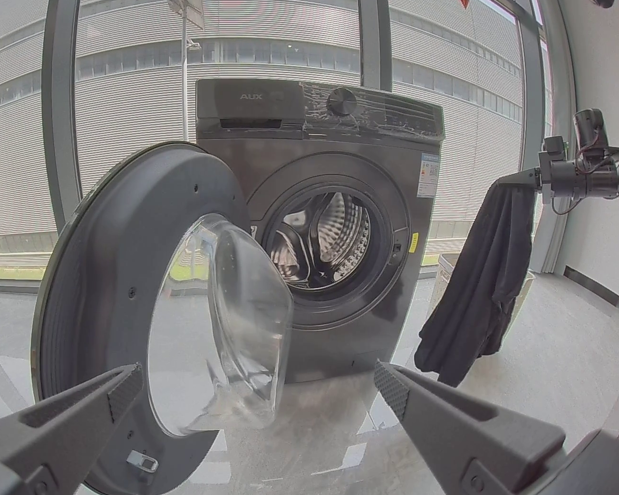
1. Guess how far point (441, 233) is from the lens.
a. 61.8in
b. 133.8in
a.
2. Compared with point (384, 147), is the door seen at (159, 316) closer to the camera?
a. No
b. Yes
b.
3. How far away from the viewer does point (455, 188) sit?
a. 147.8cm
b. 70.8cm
a.
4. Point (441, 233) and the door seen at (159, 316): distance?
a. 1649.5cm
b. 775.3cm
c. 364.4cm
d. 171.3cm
d.
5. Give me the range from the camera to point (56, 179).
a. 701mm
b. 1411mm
a.
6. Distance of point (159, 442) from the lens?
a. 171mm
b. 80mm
a.
